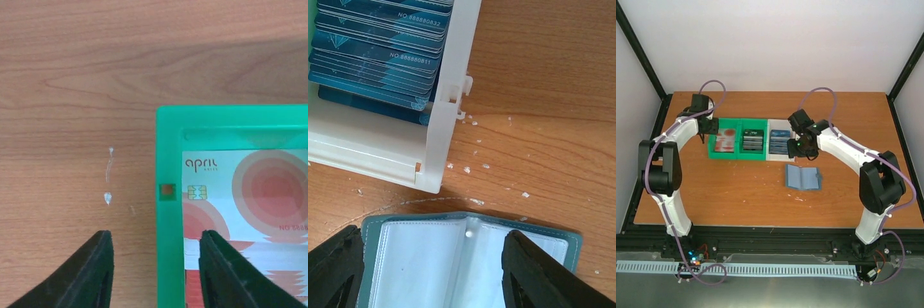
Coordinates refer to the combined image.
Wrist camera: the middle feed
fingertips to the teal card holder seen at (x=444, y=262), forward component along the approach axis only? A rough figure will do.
I'd say 5 centimetres.
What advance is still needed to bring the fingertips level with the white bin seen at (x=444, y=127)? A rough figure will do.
About 3 centimetres.
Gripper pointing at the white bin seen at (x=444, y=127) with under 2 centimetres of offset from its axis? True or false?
False
